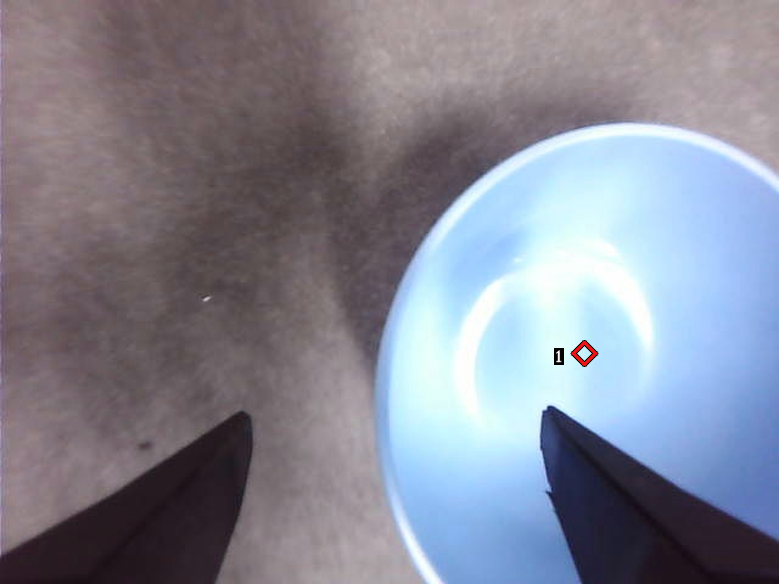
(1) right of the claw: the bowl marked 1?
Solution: yes
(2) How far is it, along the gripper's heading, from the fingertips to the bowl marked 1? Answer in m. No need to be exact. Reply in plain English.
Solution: The fingertips would come level with the bowl marked 1 after a forward move of 0.06 m.
